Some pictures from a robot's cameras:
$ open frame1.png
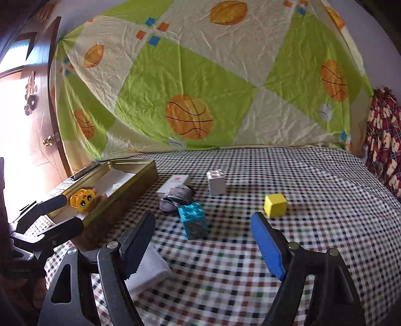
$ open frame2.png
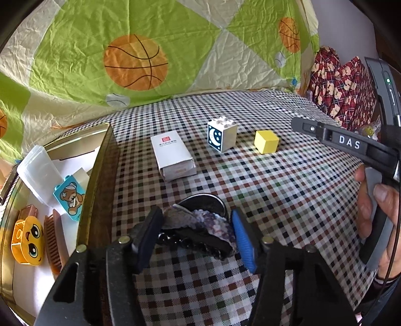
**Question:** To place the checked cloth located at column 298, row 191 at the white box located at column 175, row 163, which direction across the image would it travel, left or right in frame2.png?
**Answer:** left

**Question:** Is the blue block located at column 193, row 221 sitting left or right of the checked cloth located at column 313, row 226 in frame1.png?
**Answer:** left

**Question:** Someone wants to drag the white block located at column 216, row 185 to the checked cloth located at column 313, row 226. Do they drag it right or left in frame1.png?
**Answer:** right

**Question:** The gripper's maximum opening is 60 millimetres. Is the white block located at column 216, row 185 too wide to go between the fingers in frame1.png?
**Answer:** no

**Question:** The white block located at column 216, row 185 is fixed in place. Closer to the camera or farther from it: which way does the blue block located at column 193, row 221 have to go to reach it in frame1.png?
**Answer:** farther

